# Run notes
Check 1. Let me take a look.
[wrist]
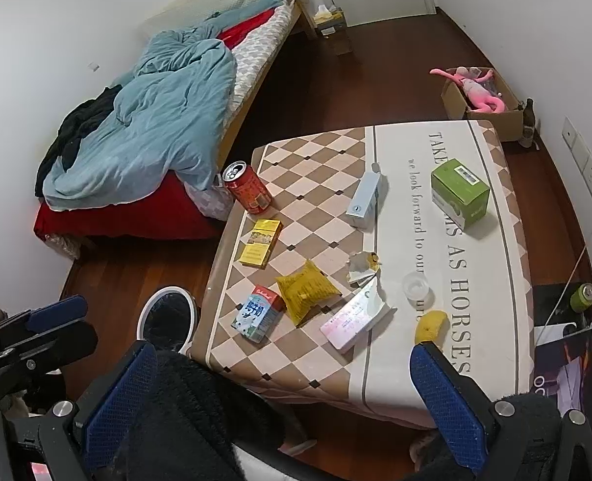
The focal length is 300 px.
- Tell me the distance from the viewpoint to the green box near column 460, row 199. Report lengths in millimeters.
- 397 millimetres, roughly.
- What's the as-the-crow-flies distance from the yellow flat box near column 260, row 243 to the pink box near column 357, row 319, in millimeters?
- ~256 millimetres
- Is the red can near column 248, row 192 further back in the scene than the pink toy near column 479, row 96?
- No.
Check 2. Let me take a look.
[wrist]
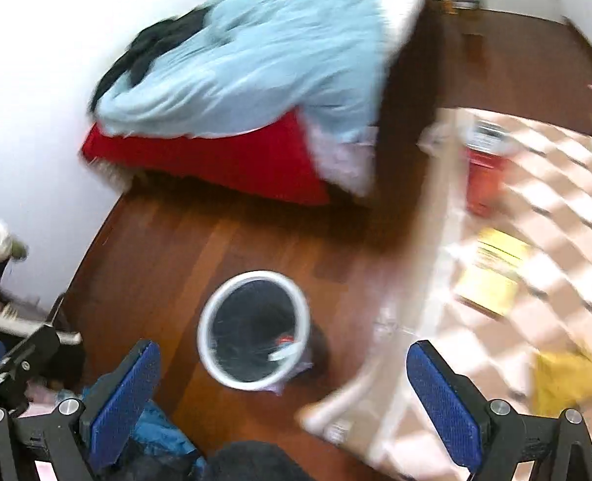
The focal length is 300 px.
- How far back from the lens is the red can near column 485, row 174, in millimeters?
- I'd say 281 millimetres.
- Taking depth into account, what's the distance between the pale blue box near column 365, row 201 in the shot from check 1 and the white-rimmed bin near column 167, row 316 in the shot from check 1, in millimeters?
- approx 754 millimetres
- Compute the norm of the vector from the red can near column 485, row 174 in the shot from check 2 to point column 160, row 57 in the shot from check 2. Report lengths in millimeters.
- Roughly 1651 millimetres in a straight line.
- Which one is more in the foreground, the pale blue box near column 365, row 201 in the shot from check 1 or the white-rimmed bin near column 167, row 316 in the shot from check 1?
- I'd say the pale blue box.
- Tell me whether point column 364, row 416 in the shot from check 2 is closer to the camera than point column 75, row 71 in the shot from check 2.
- Yes.
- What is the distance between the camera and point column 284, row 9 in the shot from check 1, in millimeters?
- 1591 millimetres from the camera.
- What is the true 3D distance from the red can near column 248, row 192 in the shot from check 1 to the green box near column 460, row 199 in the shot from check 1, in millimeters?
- It's about 385 millimetres.
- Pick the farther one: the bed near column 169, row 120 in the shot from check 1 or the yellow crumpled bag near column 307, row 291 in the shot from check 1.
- The bed.
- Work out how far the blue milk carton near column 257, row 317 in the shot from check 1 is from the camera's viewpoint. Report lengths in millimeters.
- That's 472 millimetres.
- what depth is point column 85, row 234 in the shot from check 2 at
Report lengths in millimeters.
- It's about 1460 millimetres away.
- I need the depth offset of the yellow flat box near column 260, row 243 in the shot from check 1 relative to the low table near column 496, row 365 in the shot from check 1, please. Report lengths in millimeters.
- 263 millimetres, approximately.
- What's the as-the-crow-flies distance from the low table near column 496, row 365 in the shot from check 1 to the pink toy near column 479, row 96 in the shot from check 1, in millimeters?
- Approximately 1051 millimetres.
